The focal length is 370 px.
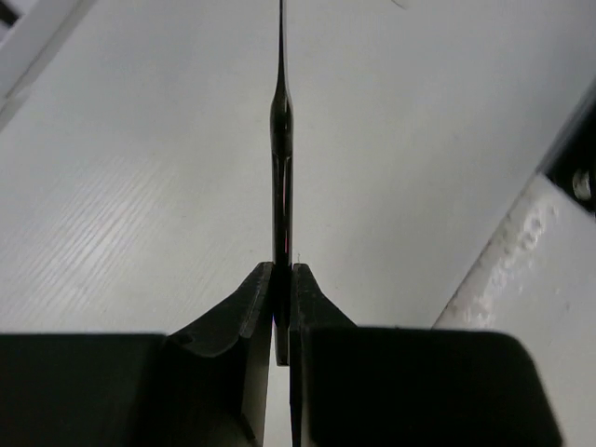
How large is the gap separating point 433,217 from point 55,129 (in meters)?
0.356

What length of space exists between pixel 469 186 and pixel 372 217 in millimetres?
109

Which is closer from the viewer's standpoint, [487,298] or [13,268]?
[13,268]

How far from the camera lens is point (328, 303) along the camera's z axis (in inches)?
3.94

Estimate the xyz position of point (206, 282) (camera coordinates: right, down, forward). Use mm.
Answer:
(-80, 48, 331)

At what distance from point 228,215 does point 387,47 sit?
22.4 cm

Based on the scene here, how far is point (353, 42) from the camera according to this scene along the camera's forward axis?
0.347 m

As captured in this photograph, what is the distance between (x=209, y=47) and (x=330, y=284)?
24.5 centimetres

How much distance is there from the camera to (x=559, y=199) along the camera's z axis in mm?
385

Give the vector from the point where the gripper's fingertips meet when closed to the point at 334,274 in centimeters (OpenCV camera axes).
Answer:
(4.4, 2.6, 20.0)

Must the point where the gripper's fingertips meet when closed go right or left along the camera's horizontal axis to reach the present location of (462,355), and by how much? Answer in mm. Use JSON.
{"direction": "right", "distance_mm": 20}

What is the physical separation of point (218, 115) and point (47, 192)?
0.161 m

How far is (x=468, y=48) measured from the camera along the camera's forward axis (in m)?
0.366

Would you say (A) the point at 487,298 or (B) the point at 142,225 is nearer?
(B) the point at 142,225

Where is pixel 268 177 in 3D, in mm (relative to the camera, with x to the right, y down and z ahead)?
(-24, -48, 337)

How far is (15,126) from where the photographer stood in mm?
303

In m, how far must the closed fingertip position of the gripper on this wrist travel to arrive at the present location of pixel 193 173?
0.208

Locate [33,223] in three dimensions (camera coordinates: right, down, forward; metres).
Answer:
(-0.222, -0.005, 0.307)

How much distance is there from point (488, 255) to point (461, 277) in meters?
0.037

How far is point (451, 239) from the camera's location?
1.207 ft

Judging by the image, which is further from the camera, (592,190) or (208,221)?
(592,190)

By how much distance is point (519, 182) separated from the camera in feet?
1.242

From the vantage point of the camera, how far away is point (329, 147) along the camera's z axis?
0.346 meters

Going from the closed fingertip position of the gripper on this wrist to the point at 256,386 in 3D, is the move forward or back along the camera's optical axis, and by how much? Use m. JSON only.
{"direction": "back", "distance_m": 0.042}

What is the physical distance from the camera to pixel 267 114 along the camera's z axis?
33.6 centimetres
